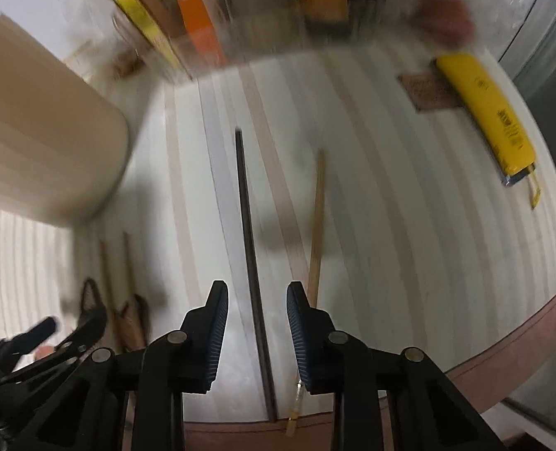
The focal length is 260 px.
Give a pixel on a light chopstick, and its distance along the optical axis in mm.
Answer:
[317,224], 199 mm

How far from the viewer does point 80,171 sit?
0.172 metres

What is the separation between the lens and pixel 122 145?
22.0 centimetres

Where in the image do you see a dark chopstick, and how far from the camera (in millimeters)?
(243, 199), 209 millimeters

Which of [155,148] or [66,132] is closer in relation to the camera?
[66,132]

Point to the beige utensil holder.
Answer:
[22,129]

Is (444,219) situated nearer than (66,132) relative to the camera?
No

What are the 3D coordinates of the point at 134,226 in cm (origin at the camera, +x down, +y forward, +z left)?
(0.1, 21.8, 13.7)

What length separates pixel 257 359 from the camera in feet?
0.604

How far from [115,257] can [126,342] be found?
3.38 inches

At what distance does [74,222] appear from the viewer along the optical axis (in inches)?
8.44

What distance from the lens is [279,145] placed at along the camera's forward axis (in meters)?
0.214

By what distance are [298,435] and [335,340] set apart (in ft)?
0.550

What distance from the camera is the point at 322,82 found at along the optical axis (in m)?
0.222

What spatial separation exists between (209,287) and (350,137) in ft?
0.574

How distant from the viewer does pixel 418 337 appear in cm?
17.2

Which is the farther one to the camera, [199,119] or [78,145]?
[199,119]

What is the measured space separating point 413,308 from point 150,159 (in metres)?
0.276

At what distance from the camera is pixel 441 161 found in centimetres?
19.6

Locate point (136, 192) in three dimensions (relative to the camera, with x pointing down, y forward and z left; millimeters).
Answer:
(-33, 223, 138)
